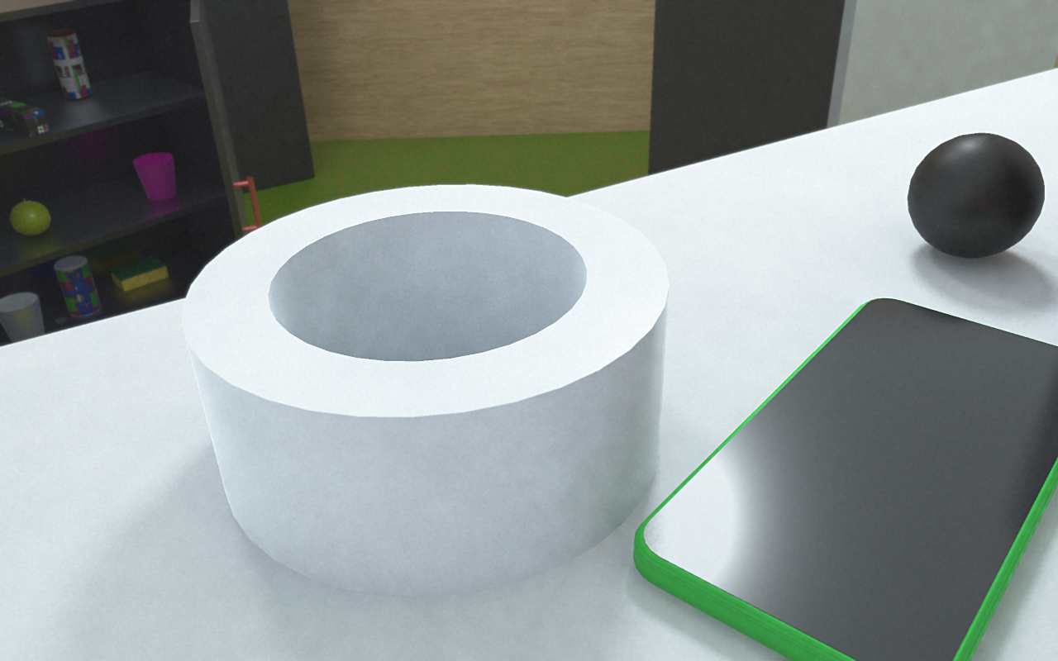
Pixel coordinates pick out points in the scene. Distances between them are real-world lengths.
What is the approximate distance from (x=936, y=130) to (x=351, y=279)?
1.035ft

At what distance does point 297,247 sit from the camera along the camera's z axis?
0.777ft

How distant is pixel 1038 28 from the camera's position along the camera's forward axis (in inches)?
93.73

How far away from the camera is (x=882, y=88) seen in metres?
2.173

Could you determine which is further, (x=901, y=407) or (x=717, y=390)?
(x=717, y=390)

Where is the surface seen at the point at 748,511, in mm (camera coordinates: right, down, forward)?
(49, 41, 206)

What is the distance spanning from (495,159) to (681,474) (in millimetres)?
2657

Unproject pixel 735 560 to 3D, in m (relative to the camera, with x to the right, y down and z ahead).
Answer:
(0.043, 0.048, 0.193)

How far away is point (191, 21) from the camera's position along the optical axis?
4.899ft

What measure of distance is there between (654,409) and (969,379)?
95mm

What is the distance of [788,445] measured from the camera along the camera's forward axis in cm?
22.5

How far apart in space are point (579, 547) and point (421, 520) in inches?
1.55

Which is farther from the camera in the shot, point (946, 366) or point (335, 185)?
point (335, 185)

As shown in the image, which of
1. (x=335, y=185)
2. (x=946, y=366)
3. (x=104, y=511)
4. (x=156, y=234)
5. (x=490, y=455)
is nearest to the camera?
(x=490, y=455)

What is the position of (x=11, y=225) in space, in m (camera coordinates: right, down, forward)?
(-1.074, -0.217, 1.910)

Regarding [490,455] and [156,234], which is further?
[156,234]

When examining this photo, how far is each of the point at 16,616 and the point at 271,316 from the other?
8.3cm

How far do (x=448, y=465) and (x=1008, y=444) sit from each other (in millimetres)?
139

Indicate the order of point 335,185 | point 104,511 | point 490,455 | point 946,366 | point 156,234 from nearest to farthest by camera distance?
point 490,455
point 104,511
point 946,366
point 156,234
point 335,185

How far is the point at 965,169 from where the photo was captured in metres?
0.301

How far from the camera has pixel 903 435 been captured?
0.227 metres

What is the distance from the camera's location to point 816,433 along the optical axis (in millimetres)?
229

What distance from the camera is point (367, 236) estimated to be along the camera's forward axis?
25.1 cm
